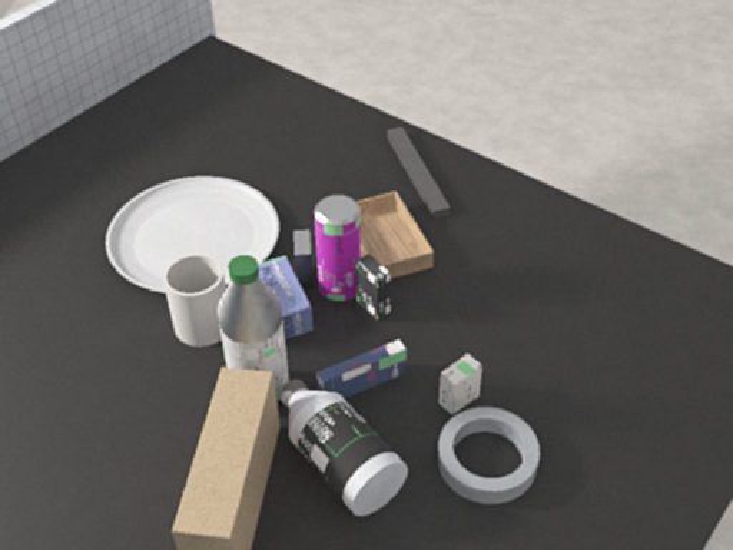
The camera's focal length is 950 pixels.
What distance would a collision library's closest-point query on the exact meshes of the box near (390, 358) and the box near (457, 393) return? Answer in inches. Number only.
2
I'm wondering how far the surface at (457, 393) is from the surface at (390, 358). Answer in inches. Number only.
3
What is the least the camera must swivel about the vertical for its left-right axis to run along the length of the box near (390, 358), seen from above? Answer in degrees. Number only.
27
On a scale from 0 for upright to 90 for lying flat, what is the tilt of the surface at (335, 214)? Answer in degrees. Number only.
88
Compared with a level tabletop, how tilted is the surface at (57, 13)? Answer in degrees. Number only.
90
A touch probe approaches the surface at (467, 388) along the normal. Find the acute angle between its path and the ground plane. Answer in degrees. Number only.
0
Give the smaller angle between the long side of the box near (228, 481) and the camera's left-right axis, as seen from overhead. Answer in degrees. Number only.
83
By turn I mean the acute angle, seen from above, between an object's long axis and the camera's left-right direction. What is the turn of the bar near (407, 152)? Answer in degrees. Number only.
72
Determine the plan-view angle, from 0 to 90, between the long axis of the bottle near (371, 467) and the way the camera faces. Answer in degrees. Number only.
37
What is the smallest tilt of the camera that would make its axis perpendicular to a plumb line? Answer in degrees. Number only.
45
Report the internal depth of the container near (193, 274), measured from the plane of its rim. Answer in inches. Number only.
3
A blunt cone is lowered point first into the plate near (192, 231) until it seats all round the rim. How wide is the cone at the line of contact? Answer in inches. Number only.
9
